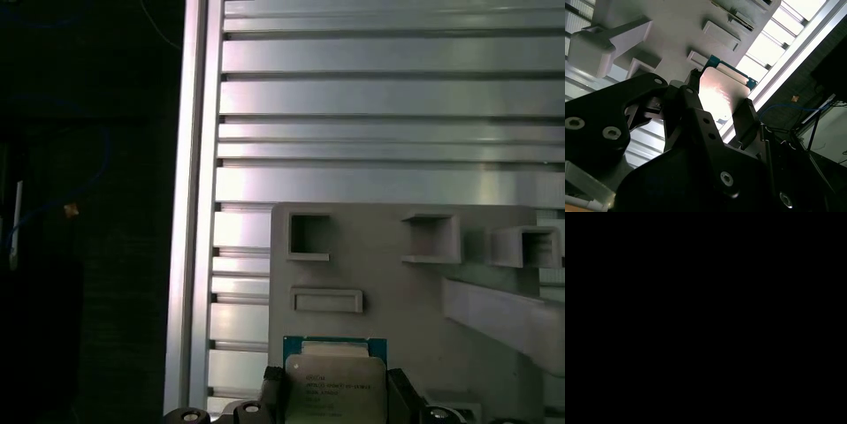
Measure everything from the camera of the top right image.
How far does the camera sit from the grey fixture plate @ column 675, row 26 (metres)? about 0.249 m
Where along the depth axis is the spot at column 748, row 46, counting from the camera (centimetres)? about 26.2 cm
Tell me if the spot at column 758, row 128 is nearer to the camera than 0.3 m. yes
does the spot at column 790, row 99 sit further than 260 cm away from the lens no
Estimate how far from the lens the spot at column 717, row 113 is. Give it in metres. about 0.158 m
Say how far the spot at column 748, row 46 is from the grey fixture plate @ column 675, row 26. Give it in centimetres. about 11.1 cm
